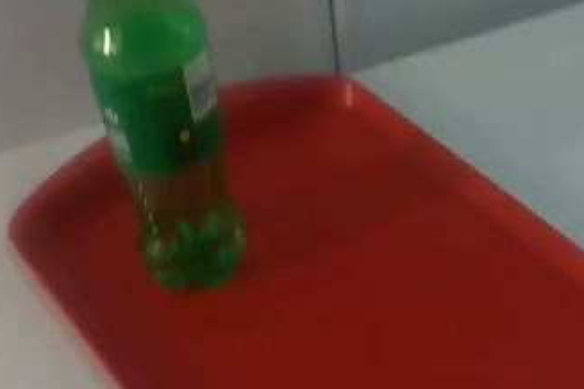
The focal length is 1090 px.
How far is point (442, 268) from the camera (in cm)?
64.5
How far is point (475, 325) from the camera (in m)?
0.610
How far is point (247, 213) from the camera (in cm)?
68.8
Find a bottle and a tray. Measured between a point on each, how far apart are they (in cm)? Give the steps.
Bottle: at (145, 49), depth ≈ 52.2 cm
Tray: at (408, 322), depth ≈ 61.3 cm
Gap in the image plane ≈ 18.6 cm
Depth gap = 61.3 - 52.2 = 9.1 cm
Distance = √(gap in the image plane² + depth gap²) = √(18.6² + 9.1²) = 20.7 cm
